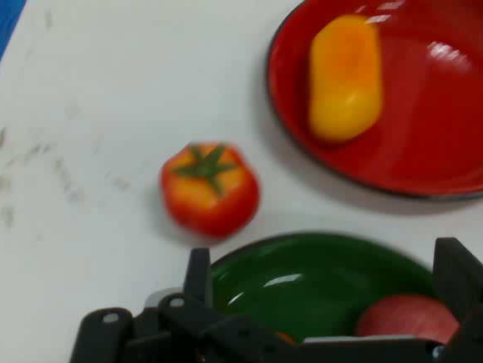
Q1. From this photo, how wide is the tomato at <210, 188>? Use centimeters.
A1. 6.3 cm

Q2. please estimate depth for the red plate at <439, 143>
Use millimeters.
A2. Close to 424 mm.

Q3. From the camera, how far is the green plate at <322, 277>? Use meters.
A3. It's about 0.351 m away.

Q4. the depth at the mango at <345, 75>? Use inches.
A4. I'd say 15.7 in.

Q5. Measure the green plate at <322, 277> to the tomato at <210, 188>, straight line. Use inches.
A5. approx 3.9 in

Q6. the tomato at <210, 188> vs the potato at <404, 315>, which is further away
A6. It would be the tomato.

